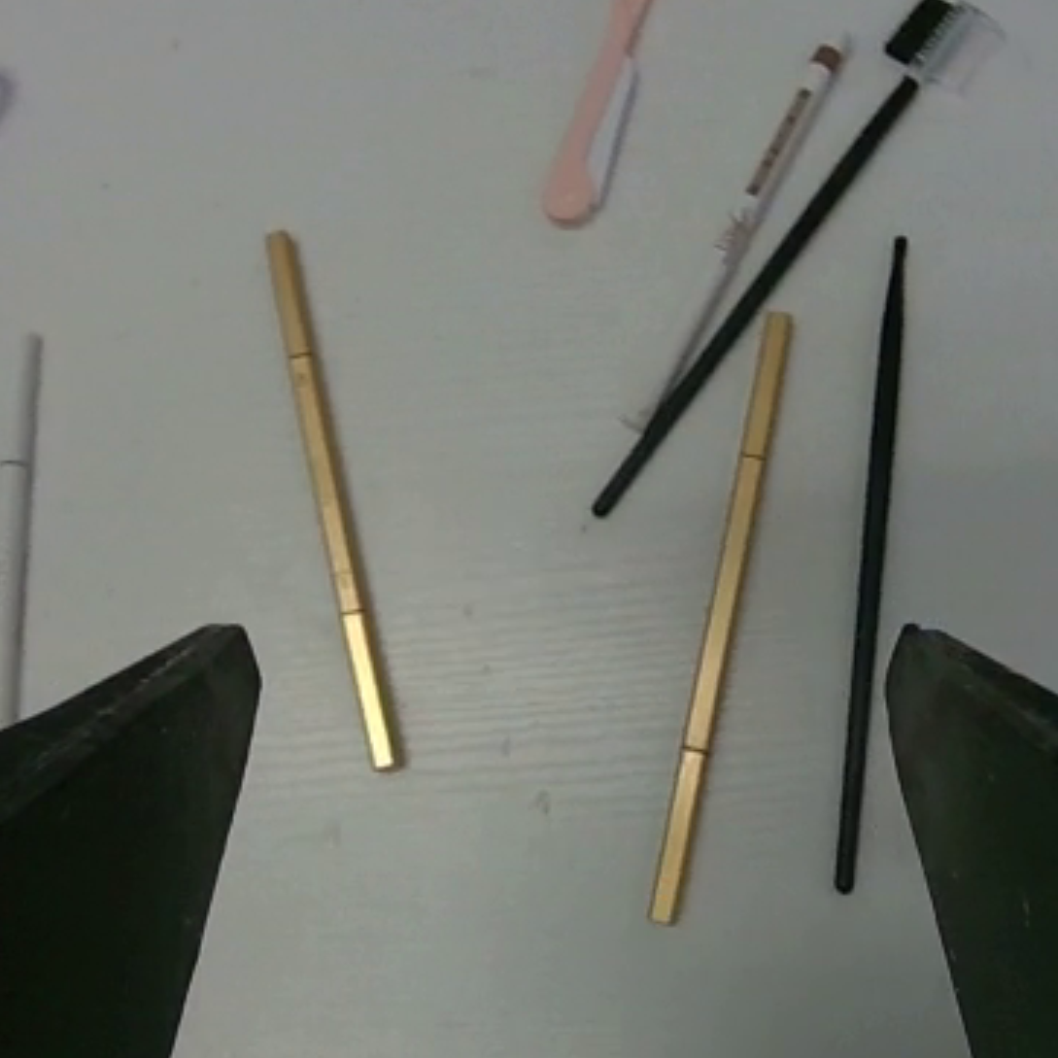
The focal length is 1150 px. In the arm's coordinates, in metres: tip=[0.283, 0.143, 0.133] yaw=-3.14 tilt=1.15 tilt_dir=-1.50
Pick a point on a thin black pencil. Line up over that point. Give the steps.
Thin black pencil: pixel (875, 526)
Going straight down, the gripper lands at: (654, 737)
Error right in the picture ≈ 0.055 m
Error up in the picture ≈ 0.049 m
Picture right, in the arm's axes = (cos(yaw), sin(yaw)) = (cos(-3.14), sin(-3.14)) = (-1.000, -0.002)
Picture up, in the arm's axes = (-sin(yaw), cos(yaw)) = (0.002, -1.000)
Move = error right · picture right + error up · picture up = 0.055 · (-1.000, -0.002) + 0.049 · (0.002, -1.000) = (-0.055, -0.049) m
New position = tip + move = (0.283, 0.143) + (-0.055, -0.049) = (0.228, 0.094) m
Length of the move = √((-0.055)² + (-0.049)²) = 0.074 m
Lined up before the move (within 0.02 m)? 0.074 ≥ 0.02, so no
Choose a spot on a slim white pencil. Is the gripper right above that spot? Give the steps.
Slim white pencil: pixel (21, 461)
Going straight down, the gripper lands at: (654, 737)
Error right in the picture ≈ -0.173 m
Error up in the picture ≈ 0.076 m
Picture right, in the arm's axes = (cos(yaw), sin(yaw)) = (cos(-3.14), sin(-3.14)) = (-1.000, -0.002)
Picture up, in the arm's axes = (-sin(yaw), cos(yaw)) = (0.002, -1.000)
Move = error right · picture right + error up · picture up = -0.173 · (-1.000, -0.002) + 0.076 · (0.002, -1.000) = (0.173, -0.076) m
New position = tip + move = (0.283, 0.143) + (0.173, -0.076) = (0.456, 0.067) m
Length of the move = √(0.173² + (-0.076)²) = 0.189 m
Lined up (within 0.02 m)? 0.189 ≥ 0.02, so no
